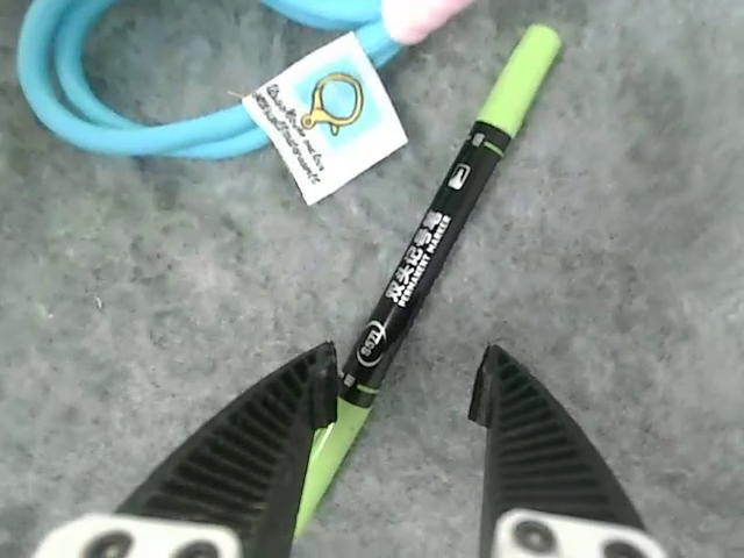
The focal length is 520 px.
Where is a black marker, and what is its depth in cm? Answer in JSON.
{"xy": [430, 267], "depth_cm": 13.1}
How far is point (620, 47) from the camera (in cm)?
13.1
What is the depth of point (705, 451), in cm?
15.0
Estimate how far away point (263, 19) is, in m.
0.12
